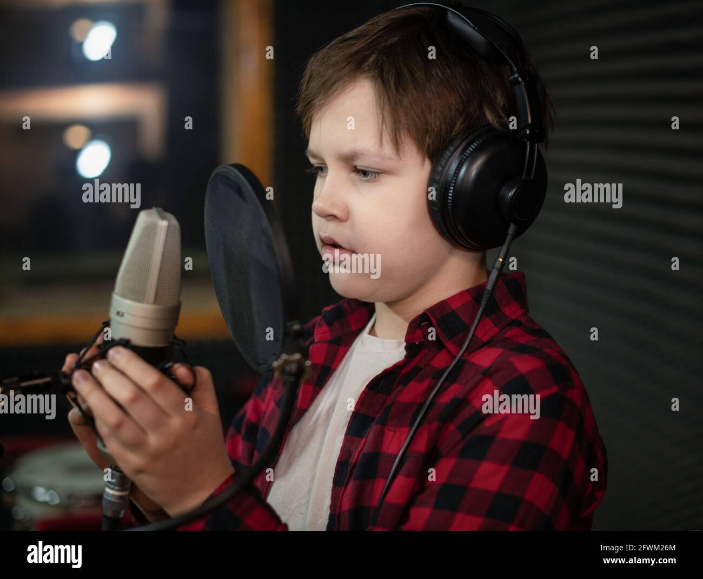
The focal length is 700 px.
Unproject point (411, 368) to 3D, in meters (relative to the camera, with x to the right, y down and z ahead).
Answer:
(0.08, 0.10, 0.89)

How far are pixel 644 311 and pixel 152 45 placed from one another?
1.89 metres

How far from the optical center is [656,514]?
1.66 metres

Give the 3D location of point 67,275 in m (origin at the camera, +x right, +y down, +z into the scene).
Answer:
(-1.02, -0.05, 2.50)

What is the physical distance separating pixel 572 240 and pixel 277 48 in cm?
121

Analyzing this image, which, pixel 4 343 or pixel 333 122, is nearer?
pixel 333 122

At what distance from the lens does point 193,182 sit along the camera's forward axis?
2.55m

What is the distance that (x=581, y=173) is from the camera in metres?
1.92

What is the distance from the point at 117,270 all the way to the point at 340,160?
6.36 feet

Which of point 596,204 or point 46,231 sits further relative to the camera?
point 46,231

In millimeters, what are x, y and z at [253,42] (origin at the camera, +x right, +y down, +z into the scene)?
(-344, -865, 2439)

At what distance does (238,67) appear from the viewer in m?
2.49

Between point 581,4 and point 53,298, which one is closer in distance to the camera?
point 581,4

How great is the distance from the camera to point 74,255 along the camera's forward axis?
2518 millimetres

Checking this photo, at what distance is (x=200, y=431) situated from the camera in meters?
0.70

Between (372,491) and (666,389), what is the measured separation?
1.09 meters

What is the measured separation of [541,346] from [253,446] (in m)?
0.48

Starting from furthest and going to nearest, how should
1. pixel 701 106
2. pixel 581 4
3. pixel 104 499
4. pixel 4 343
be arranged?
1. pixel 4 343
2. pixel 581 4
3. pixel 701 106
4. pixel 104 499

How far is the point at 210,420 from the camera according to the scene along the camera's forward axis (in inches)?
28.2

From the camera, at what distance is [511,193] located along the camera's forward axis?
2.65 ft

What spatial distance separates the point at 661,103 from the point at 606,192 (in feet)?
1.05

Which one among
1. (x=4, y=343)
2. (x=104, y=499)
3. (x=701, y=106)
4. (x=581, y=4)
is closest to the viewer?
(x=104, y=499)

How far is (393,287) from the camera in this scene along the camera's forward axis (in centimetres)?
89
